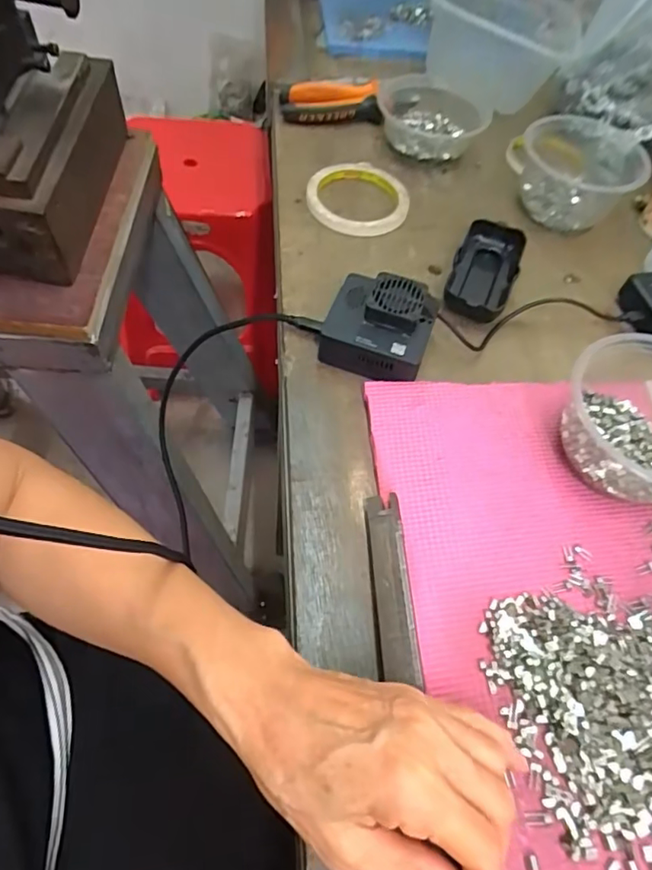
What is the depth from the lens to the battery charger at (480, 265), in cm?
47.1
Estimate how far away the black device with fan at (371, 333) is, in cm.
41.6
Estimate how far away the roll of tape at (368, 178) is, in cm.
52.4
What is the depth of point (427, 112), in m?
0.555
